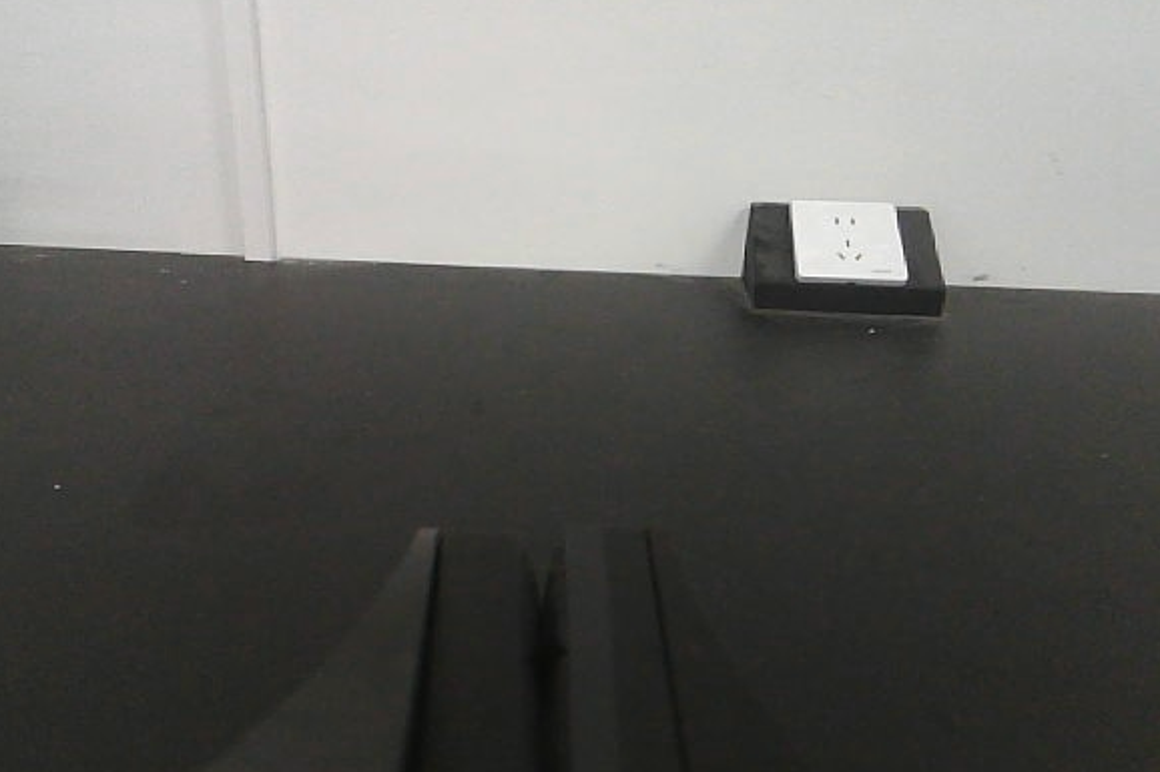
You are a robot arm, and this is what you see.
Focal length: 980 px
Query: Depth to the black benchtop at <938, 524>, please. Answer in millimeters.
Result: 486 mm
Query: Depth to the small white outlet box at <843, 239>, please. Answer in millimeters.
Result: 793 mm
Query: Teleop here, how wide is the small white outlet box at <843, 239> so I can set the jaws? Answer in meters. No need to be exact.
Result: 0.09 m
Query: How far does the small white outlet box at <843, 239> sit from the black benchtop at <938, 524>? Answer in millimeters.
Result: 354 mm
